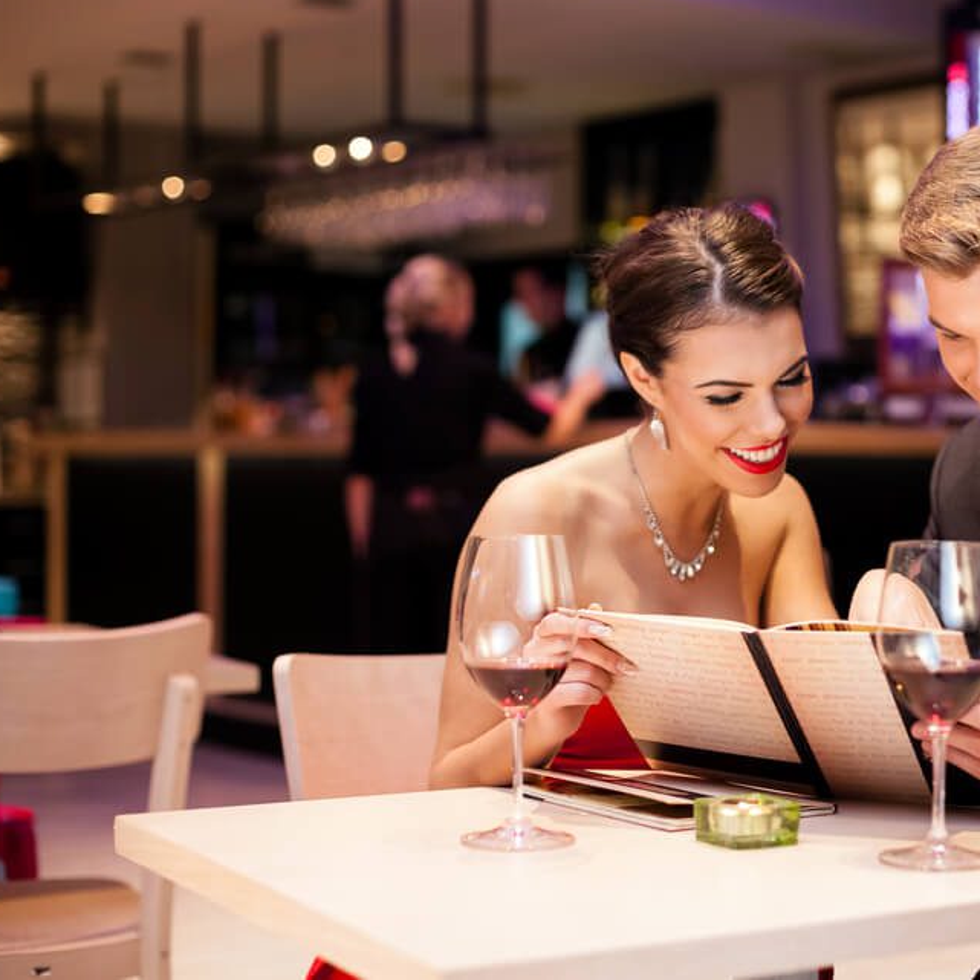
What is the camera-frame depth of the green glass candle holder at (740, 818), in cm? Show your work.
Edges: (693, 819), (801, 819)
Physical size across the view ≈ 8.8 cm
Size in the image = 801 - 693 = 108 px
Focal length ≈ 1860 px
Distance from the camera = focal length * physical size / size in the image = 1860 * 8.8 / 108 = 151.6 cm
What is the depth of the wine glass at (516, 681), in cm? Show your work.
Edges: (514, 535), (514, 851)
Physical size across the view ≈ 26.6 cm
Size in the image = 851 - 535 = 316 px
Distance from the camera = focal length * physical size / size in the image = 1860 * 26.6 / 316 = 156.6 cm
